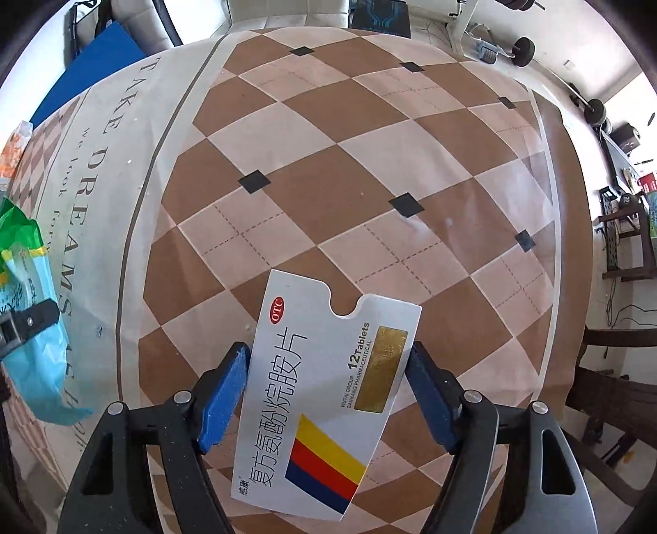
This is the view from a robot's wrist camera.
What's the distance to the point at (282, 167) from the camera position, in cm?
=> I'd say 13.6cm.
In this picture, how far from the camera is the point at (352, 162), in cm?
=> It's roughly 13.5cm from the lens.
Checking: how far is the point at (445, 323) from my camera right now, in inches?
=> About 5.1in from the camera.
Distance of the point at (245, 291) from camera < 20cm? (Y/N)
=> Y
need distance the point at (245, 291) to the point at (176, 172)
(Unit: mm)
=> Approximately 96mm.
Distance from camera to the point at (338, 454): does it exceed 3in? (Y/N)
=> Y
